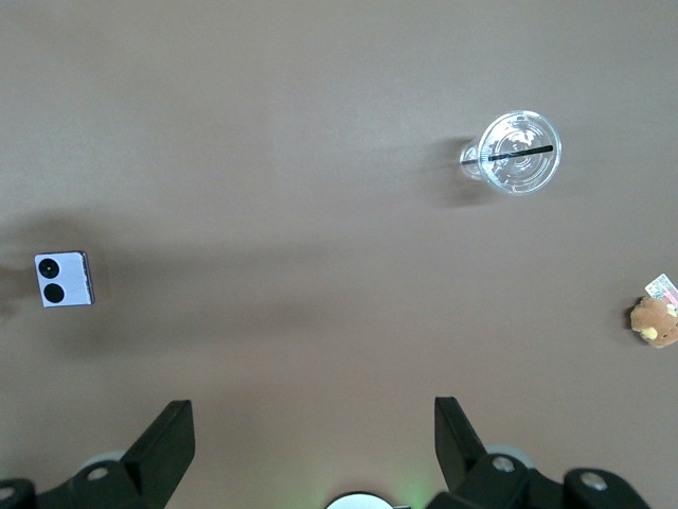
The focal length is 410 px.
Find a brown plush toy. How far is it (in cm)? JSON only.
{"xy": [655, 320], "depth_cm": 62.6}
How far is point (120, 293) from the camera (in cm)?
65.4
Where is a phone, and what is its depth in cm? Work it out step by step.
Position in the image: (66, 279)
Edges: (59, 252), (68, 306)
Size in the image = sqrt((68 - 59)**2 + (306 - 252)**2) = 55 px
Physical size ~ 8.5 cm
Depth = focal length * physical size / size in the image = 410 * 8.5 / 55 = 63.4 cm
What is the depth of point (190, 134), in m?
0.609
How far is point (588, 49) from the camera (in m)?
0.584
